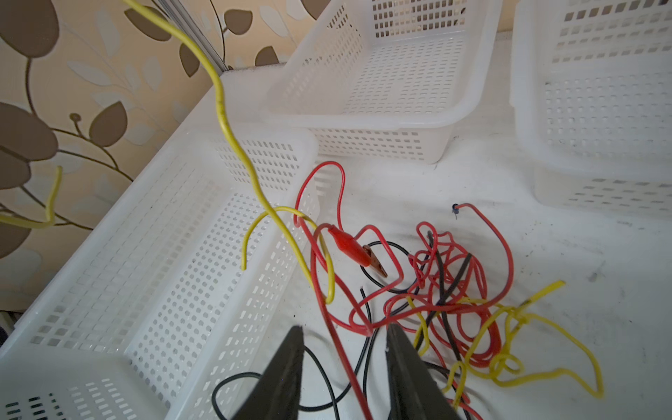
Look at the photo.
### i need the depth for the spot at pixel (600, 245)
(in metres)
0.208 metres

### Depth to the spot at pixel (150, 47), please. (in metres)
0.608 metres

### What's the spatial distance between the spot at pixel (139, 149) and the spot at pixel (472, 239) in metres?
0.790 metres

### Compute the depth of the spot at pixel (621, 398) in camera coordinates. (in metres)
0.163 metres

